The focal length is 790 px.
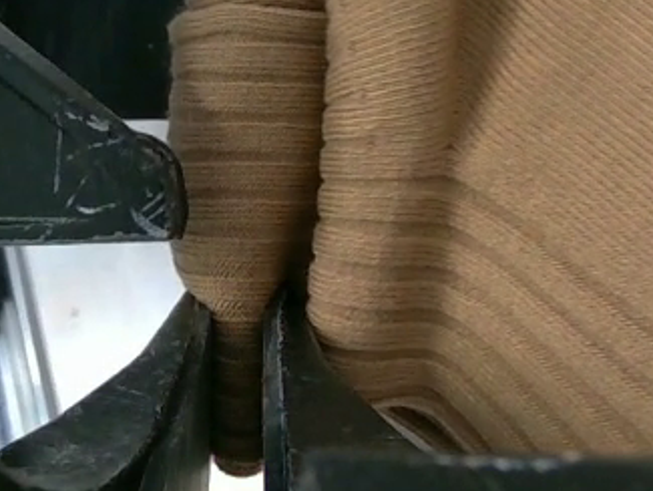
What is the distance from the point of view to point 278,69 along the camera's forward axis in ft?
0.402

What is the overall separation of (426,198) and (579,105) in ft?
0.082

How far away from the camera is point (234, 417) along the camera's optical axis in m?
0.130

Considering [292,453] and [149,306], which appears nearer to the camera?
[292,453]

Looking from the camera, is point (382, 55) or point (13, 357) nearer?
point (382, 55)

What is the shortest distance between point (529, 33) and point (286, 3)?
0.124ft

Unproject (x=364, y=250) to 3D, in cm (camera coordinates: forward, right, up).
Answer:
(11.8, 0.5, -0.1)

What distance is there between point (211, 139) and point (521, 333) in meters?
0.056

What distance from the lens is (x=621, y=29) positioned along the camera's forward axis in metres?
0.099

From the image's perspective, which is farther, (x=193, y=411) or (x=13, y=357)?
(x=13, y=357)

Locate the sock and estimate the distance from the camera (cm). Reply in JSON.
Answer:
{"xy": [579, 176], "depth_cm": 10.5}

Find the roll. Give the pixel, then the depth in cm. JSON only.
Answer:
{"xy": [248, 115], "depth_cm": 12.4}

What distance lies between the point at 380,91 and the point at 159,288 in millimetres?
136

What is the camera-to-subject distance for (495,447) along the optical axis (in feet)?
0.395

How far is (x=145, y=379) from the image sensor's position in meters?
0.098

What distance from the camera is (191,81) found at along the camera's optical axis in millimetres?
127

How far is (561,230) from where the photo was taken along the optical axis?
0.108m

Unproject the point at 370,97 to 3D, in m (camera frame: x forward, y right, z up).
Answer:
(0.112, 0.006, 0.021)

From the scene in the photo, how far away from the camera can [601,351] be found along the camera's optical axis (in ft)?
0.342
